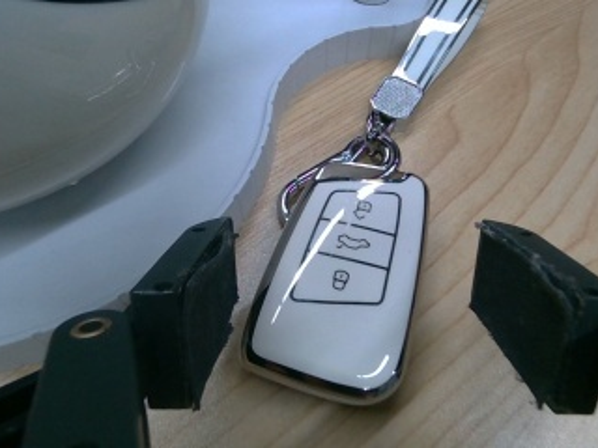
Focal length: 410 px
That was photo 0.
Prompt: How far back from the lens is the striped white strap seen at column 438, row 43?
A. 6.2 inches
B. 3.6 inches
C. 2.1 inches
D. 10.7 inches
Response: A. 6.2 inches

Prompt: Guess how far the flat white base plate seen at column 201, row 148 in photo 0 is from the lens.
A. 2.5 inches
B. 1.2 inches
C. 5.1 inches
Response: C. 5.1 inches

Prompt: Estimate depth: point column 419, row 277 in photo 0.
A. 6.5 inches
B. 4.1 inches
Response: B. 4.1 inches

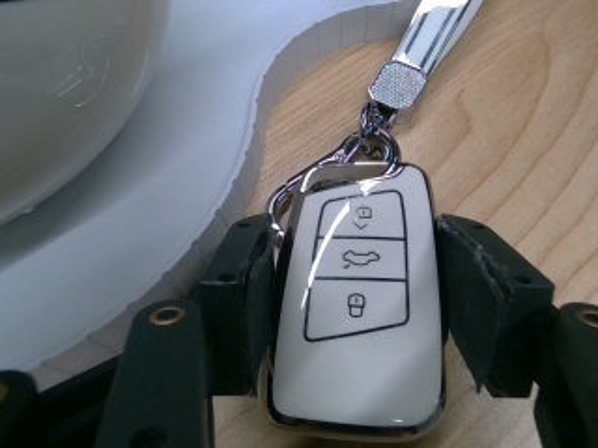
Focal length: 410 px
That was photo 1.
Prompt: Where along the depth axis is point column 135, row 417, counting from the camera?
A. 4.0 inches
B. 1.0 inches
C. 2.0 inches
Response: C. 2.0 inches

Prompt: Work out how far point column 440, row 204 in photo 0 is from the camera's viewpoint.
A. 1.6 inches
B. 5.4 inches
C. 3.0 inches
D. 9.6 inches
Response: B. 5.4 inches

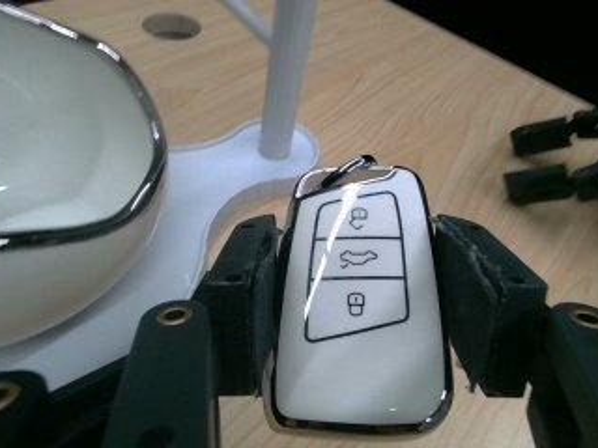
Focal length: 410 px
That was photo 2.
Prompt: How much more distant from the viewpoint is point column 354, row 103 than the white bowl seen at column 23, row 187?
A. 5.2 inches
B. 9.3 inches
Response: A. 5.2 inches

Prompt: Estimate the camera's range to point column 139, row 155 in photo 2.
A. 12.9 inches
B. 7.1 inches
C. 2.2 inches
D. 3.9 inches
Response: B. 7.1 inches

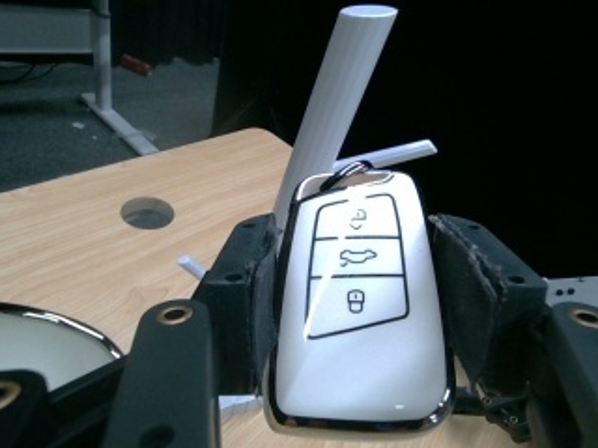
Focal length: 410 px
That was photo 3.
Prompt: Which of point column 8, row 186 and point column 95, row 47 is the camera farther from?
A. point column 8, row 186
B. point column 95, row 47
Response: B. point column 95, row 47

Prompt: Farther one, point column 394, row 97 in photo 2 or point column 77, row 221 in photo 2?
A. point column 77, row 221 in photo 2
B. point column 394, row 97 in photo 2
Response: B. point column 394, row 97 in photo 2

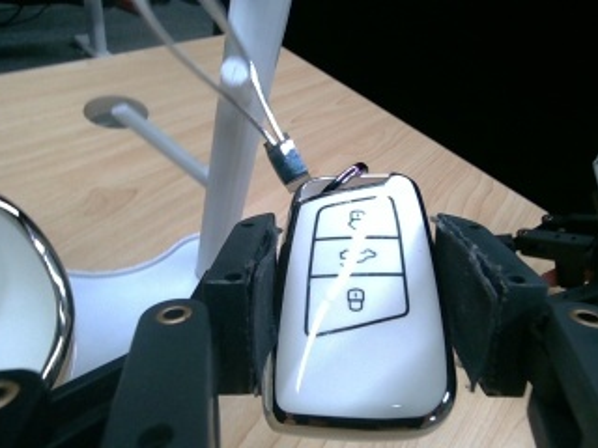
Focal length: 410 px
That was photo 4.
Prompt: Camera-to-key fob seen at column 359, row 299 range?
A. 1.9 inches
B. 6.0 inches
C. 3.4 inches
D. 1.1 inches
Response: C. 3.4 inches

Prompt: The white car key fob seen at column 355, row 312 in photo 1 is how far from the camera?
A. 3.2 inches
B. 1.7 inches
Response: A. 3.2 inches

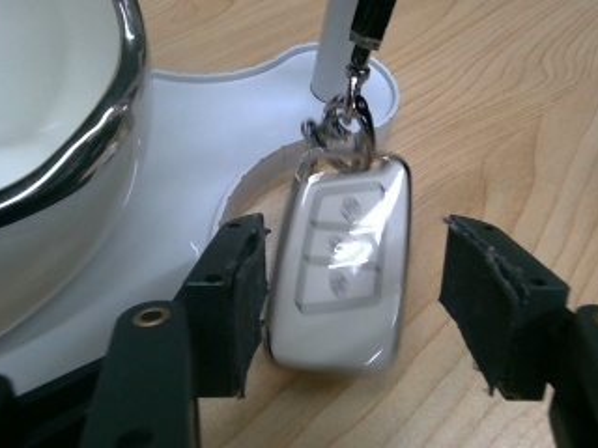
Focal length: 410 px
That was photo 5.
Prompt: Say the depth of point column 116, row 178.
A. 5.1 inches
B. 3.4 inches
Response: B. 3.4 inches

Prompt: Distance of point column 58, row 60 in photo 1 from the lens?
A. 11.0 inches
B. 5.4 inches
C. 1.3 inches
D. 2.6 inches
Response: D. 2.6 inches

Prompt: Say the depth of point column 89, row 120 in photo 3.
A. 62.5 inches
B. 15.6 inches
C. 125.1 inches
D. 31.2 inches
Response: A. 62.5 inches

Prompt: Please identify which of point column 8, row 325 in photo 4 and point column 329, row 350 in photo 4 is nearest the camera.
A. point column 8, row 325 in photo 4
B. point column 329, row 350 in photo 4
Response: B. point column 329, row 350 in photo 4

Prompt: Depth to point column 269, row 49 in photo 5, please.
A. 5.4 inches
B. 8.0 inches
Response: B. 8.0 inches

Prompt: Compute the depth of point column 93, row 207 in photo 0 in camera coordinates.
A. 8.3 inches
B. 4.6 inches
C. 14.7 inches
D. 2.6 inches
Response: B. 4.6 inches

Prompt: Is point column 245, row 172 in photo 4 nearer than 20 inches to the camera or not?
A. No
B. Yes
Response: B. Yes

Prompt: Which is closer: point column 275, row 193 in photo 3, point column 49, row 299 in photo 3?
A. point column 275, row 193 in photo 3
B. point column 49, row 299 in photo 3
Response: B. point column 49, row 299 in photo 3

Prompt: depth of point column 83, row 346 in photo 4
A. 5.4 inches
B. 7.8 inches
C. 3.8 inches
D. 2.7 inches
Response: B. 7.8 inches

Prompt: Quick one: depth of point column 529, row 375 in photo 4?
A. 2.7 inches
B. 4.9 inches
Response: A. 2.7 inches

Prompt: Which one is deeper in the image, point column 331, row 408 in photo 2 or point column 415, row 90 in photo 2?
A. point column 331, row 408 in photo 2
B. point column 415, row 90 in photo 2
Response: B. point column 415, row 90 in photo 2

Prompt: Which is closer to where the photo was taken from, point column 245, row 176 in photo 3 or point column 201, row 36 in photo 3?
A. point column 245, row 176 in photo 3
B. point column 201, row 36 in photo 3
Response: A. point column 245, row 176 in photo 3

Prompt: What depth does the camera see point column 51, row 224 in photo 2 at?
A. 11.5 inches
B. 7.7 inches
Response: B. 7.7 inches

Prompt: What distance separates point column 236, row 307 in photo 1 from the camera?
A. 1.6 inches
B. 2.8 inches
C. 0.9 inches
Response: B. 2.8 inches

